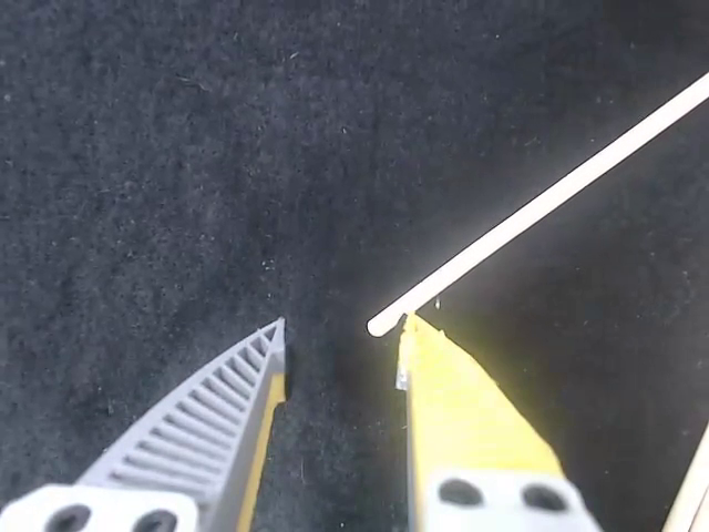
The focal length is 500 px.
Question: Please report the distance between the lens and pixel (604,491).
Answer: about 6 in

Question: From this vantage point, how far off is pixel (602,165)?
Answer: about 6 in

Question: Which sits further from the lens, pixel (41,297) or pixel (555,491)?
Answer: pixel (41,297)

